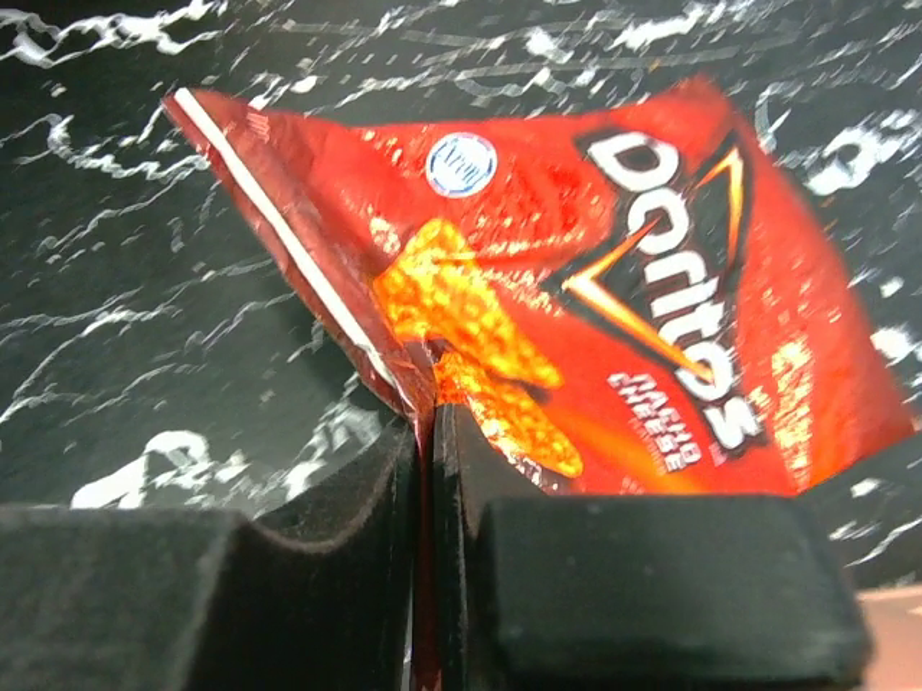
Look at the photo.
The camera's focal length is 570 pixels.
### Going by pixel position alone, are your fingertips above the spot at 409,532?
Yes.

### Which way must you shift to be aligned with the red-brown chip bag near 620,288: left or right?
Right.

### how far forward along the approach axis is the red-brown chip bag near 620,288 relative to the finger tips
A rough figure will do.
Approx. 7 centimetres.

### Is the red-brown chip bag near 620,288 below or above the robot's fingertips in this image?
Above.

